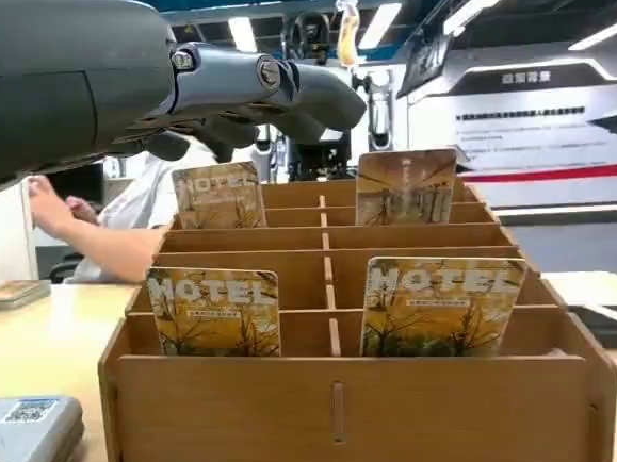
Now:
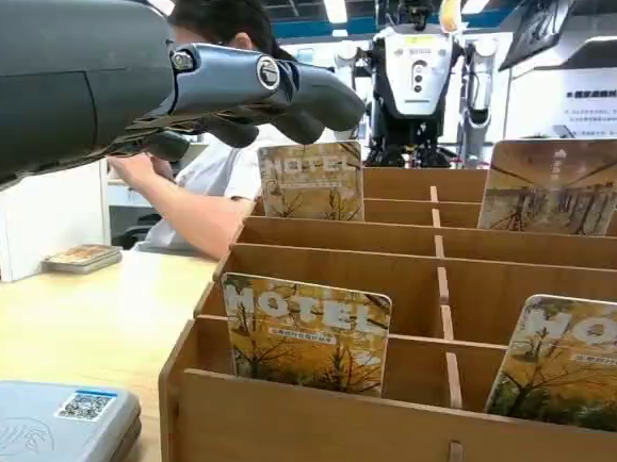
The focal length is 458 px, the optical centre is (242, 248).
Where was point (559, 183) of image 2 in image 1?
[409, 184]
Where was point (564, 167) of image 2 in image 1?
[410, 172]
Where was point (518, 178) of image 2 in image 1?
[379, 182]
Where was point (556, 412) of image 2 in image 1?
[409, 350]
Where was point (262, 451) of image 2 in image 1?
[190, 416]
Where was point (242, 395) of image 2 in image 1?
[170, 370]
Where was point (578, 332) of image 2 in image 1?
[405, 283]
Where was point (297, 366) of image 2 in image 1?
[214, 342]
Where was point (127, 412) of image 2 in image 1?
[70, 412]
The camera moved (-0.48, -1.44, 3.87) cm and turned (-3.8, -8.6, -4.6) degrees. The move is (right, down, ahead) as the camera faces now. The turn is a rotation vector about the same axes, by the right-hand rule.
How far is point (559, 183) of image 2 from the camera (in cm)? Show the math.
Same point in image 1: (409, 184)
Lens distortion: small
With the camera's turn undone = (409, 184) rotated by (3.8, 8.6, 4.6) degrees = (501, 165)
Disparity in x = 501 - 559 = -58 px
Pixels from centre = 501 - 242 = 259 px
Depth = (focal length * move right - pixels from centre * move ahead) / disparity = (458 * (-0.48) - 259 * 3.87) / (-58) = (-219.84 - 1002.33) / (-58) = -1222.17 / (-58) = 21.1 cm
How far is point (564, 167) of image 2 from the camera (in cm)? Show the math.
Same point in image 1: (410, 172)
Lens distortion: small
With the camera's turn undone = (410, 172) rotated by (3.8, 8.6, 4.6) degrees = (504, 152)
Disparity in x = 504 - 564 = -60 px
Pixels from centre = 504 - 242 = 262 px
Depth = (focal length * move right - pixels from centre * move ahead) / disparity = (458 * (-0.48) - 262 * 3.87) / (-60) = (-219.84 - 1013.94) / (-60) = -1233.78 / (-60) = 20.6 cm
